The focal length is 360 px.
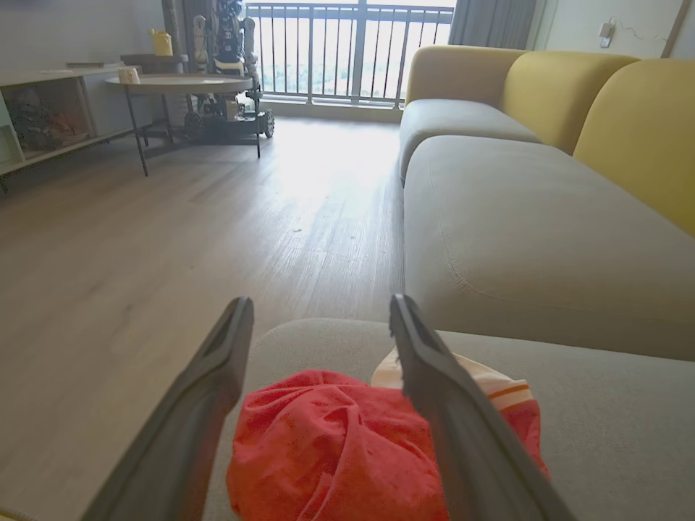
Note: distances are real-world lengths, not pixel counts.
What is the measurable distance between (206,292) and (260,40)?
10.087 feet

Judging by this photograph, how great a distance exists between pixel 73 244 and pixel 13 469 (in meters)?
0.875

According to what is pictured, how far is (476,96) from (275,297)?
6.758 ft

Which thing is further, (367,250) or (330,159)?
(330,159)

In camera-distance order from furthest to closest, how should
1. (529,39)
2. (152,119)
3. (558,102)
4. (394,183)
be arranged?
(529,39)
(152,119)
(394,183)
(558,102)

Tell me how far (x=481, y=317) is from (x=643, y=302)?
0.239m

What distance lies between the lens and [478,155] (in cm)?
113.2

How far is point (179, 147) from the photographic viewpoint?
2.286 m

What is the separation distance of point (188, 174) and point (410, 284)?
5.219 feet

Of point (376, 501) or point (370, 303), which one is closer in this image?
point (376, 501)

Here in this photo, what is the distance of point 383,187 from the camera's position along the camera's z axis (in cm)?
184.6

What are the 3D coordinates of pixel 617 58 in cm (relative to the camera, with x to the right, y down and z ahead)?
(99.1, -74.4, 131.7)

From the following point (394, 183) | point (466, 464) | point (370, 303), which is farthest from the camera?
point (394, 183)

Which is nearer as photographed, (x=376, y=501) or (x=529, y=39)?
(x=376, y=501)

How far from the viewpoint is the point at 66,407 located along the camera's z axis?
69.1cm

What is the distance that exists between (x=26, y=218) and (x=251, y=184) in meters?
0.996

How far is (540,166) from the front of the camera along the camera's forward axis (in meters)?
1.058

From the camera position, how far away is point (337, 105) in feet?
10.836

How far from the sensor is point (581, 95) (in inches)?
55.05

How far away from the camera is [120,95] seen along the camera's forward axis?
190.0 cm

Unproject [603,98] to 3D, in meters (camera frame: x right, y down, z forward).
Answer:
(0.877, -0.559, 1.243)

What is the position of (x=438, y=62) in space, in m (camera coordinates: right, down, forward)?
(0.602, -1.319, 2.358)

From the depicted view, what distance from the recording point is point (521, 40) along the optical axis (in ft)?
9.340
